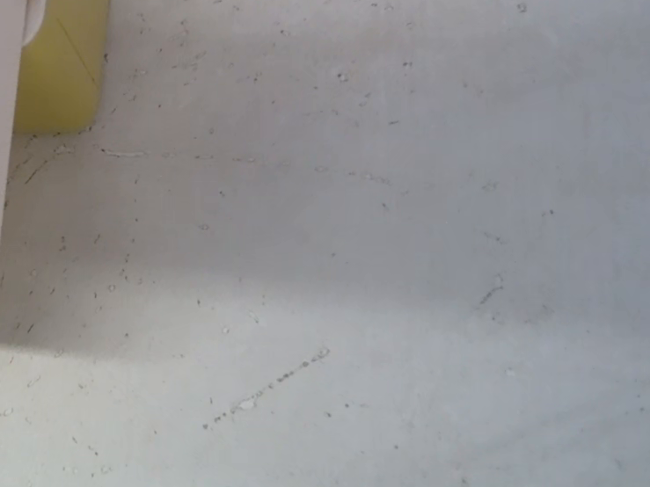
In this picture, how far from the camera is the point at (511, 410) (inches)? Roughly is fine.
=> around 10 inches
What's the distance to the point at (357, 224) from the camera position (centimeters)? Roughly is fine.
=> around 25 centimeters
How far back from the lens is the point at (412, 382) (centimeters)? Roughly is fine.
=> around 24 centimeters
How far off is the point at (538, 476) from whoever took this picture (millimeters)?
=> around 243 millimeters
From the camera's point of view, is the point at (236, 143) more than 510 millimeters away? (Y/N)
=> N
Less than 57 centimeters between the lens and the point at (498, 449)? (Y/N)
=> Y
